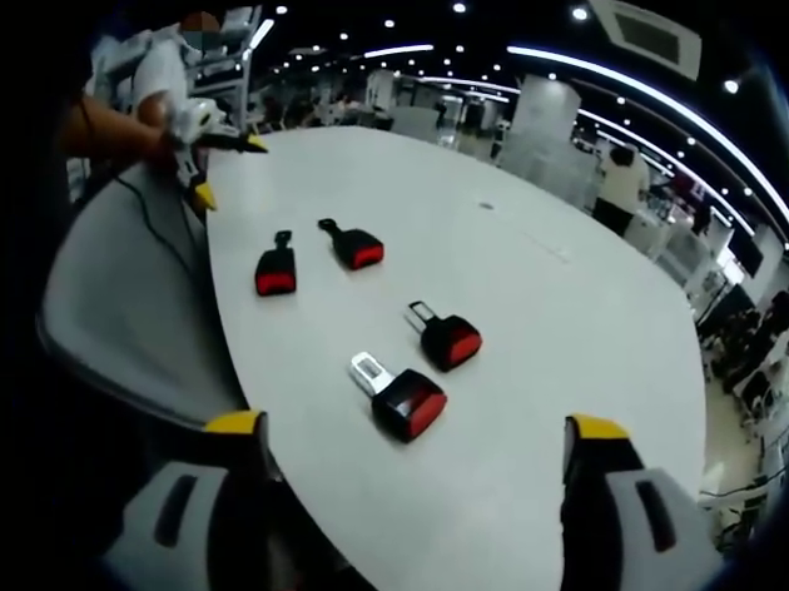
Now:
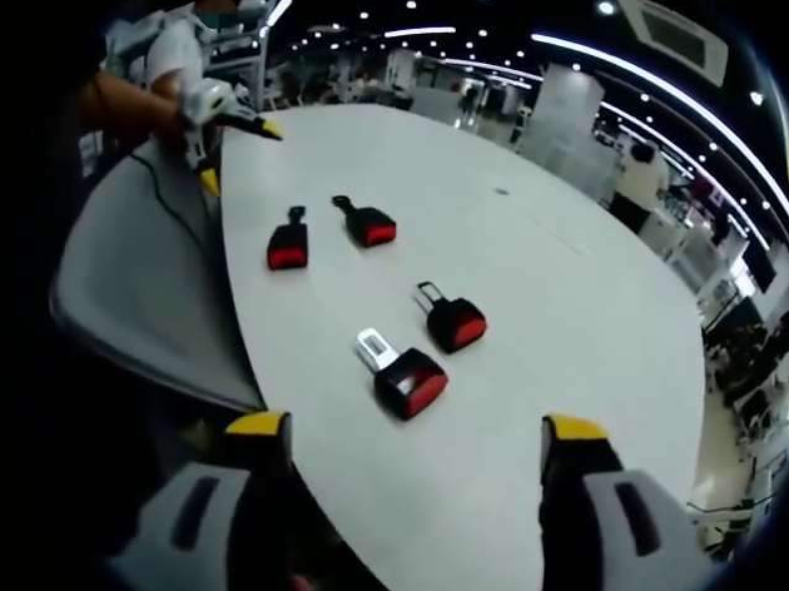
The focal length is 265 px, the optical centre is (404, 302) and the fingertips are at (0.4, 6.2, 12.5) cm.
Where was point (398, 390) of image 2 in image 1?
[398, 413]
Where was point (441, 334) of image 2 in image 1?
[436, 353]
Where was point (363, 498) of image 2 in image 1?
[368, 522]
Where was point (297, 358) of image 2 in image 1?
[290, 384]
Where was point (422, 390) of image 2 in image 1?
[422, 410]
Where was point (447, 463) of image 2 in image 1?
[452, 482]
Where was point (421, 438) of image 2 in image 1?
[424, 460]
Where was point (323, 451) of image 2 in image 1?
[323, 476]
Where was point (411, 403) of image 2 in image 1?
[412, 425]
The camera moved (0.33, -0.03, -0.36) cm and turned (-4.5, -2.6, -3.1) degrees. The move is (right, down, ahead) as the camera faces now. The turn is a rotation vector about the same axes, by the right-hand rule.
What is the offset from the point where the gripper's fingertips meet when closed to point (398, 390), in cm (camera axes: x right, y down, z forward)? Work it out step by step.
Match in image 1: (398, 413)
Lens distortion: small
Corrected for the turn = (398, 413) rotated by (4.5, 2.6, 3.1) degrees = (405, 389)
Parallax in x = 405 - 398 = 7 px, too small to triangulate
Estimated depth: about 19.5 cm
Right of the camera: about -0.4 cm
Down from the camera: about 6.8 cm
Offset = (right, down, depth) - fingertips = (-0.4, 6.8, 19.5) - (0.4, 6.2, 12.5) = (-0.8, 0.6, 7.0) cm
Is that point where the fingertips would close? no
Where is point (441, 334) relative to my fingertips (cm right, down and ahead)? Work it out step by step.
Match in image 1: (436, 353)
Lens distortion: small
Corrected for the turn = (436, 353) rotated by (4.5, 2.6, 3.1) degrees = (446, 334)
Parallax in x = 446 - 441 = 5 px, too small to triangulate
Estimated depth: about 25.3 cm
Right of the camera: about 3.6 cm
Down from the camera: about 3.2 cm
Offset = (right, down, depth) - fingertips = (3.6, 3.2, 25.3) - (0.4, 6.2, 12.5) = (3.2, -3.0, 12.8) cm
Is that point where the fingertips would close? no
